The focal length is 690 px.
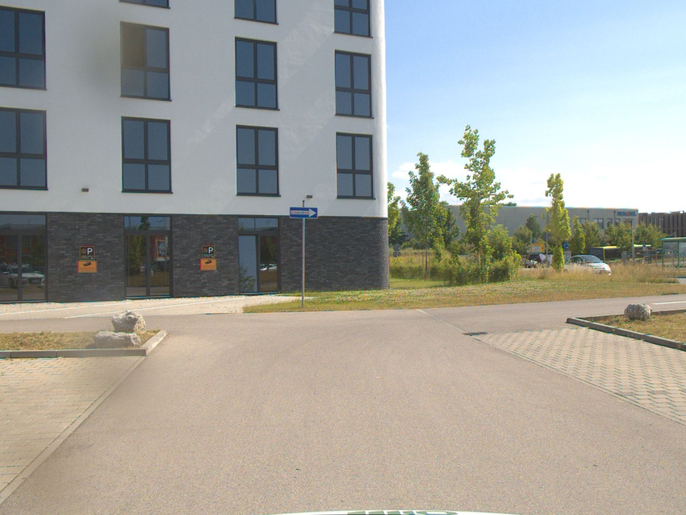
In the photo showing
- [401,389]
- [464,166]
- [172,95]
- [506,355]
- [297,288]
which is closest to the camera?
[401,389]

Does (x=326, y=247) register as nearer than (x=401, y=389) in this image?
No

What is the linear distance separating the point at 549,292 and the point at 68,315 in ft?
48.2

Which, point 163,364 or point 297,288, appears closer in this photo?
point 163,364

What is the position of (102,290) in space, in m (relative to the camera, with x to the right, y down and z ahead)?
(-8.28, 1.08, 24.16)

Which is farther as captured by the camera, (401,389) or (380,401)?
(401,389)

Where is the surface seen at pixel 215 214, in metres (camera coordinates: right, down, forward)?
(-4.73, -1.50, 25.78)

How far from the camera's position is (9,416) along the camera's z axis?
272 inches

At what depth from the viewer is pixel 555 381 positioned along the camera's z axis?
8599mm

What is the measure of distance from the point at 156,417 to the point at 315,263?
20.8 m

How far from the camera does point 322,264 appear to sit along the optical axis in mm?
27601

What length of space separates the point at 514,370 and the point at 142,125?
19.3 metres

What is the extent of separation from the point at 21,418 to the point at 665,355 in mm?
8726

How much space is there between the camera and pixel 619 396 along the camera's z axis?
7.69 meters

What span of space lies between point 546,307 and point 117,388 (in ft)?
42.5

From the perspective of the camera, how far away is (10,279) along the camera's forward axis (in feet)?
75.5

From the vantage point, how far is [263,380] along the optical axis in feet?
28.4

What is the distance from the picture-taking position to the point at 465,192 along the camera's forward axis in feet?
103

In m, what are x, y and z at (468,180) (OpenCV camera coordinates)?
(5.79, -3.36, 31.60)

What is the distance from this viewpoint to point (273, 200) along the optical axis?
2673cm

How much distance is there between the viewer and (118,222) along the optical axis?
24.4 m

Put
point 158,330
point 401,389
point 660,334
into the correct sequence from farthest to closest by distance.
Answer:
point 158,330
point 660,334
point 401,389

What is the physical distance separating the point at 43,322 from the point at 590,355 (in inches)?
503
